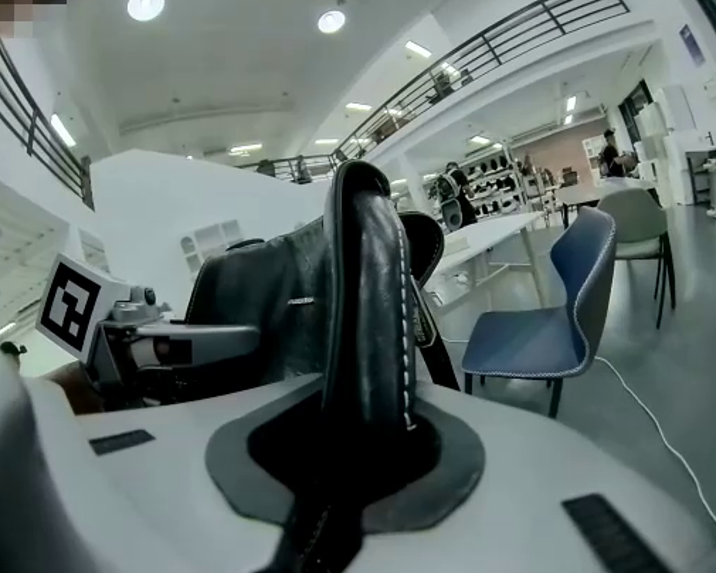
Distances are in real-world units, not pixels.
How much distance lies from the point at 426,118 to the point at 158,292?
5259mm

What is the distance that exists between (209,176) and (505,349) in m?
3.881

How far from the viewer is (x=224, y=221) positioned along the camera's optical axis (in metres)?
2.797

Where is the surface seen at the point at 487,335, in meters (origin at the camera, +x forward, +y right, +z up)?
(0.771, 0.505, -0.200)

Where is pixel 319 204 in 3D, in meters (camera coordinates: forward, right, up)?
(4.357, -0.828, 1.755)

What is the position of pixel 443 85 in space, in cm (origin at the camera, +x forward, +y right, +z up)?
(298.9, 171.1, 387.0)

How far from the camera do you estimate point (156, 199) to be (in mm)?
2071

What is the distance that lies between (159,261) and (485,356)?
11.059ft

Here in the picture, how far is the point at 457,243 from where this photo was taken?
84.0cm

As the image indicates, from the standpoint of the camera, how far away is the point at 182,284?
236.8cm

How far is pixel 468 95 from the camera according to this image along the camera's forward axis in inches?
101.82

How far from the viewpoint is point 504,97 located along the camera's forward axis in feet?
7.558

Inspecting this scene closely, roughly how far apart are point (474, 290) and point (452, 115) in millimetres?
3787

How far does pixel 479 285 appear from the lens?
1134 millimetres

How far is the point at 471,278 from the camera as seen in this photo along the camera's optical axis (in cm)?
114.1

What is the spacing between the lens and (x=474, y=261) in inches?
43.77
